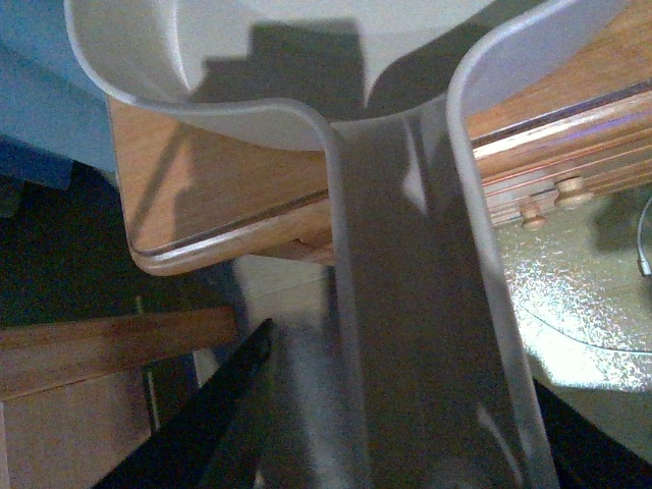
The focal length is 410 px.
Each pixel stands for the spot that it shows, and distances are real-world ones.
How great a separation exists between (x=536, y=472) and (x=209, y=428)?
5.2 cm

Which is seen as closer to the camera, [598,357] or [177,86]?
[177,86]

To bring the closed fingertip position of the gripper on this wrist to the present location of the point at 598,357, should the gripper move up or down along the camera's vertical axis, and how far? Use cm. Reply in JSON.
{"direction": "down", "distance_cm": 12.8}

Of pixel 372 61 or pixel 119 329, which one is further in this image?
pixel 119 329

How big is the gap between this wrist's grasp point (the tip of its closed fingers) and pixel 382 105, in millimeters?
98

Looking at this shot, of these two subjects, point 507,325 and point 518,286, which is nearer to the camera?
point 507,325

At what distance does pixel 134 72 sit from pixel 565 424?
6.81 inches

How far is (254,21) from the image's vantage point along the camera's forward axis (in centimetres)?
18.2

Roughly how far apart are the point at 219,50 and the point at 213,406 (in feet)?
0.55

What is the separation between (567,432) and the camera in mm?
67

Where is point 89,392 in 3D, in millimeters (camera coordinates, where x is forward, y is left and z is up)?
(438, 256, -155)

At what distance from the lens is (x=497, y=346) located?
0.231ft

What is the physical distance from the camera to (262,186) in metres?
0.17

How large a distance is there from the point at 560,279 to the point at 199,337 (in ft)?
1.77

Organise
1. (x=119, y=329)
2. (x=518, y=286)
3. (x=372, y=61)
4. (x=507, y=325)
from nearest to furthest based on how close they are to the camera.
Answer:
(x=507, y=325) → (x=372, y=61) → (x=119, y=329) → (x=518, y=286)

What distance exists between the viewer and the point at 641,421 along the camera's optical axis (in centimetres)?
54.0

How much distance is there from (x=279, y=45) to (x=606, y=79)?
0.417ft

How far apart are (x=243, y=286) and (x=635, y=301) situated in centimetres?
60.2

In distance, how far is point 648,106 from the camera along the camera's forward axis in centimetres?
14.1

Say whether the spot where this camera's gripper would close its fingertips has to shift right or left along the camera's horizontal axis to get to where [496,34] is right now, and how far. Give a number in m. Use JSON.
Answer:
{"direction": "right", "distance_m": 0.027}

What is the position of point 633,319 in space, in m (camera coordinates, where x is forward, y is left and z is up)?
(0.554, -0.424, -0.095)

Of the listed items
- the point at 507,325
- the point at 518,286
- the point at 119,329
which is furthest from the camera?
the point at 518,286

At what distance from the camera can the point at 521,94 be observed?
5.81 inches

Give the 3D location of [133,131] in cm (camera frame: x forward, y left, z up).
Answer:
(20.1, 9.5, 5.9)

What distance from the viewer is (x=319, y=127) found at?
0.09 metres

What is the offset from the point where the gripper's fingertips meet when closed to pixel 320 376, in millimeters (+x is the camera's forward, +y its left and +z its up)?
(578, 17, -189)

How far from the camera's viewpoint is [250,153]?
179 millimetres
